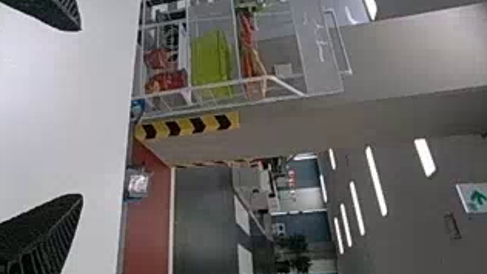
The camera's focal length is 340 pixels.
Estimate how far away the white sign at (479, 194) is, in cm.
260.7
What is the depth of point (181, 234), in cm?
337.8
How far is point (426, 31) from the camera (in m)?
2.37
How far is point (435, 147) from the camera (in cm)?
362.9
